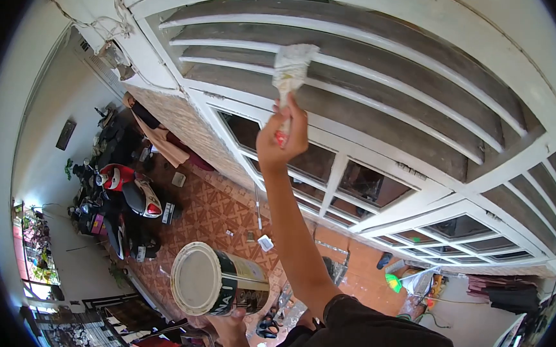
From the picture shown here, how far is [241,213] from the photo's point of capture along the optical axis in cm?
239.9

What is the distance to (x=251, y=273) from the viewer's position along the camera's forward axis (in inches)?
10.97

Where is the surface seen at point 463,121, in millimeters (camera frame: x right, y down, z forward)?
(318, -88, 218)

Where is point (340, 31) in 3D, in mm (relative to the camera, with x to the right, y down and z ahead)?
(93, -217, 232)

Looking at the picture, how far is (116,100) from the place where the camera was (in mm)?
2414

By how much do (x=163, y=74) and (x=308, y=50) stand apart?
2.011 ft

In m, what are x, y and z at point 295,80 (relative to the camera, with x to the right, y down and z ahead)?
(0.028, -0.151, 0.296)

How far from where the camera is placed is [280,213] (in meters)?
0.354

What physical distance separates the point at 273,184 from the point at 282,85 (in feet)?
0.570

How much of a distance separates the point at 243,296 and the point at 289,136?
0.249 metres

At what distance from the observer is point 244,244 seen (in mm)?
2256

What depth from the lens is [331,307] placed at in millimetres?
260

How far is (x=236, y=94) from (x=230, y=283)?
0.448 metres

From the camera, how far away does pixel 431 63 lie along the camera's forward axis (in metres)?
0.180

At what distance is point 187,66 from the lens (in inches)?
20.58

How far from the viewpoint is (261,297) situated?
0.278m
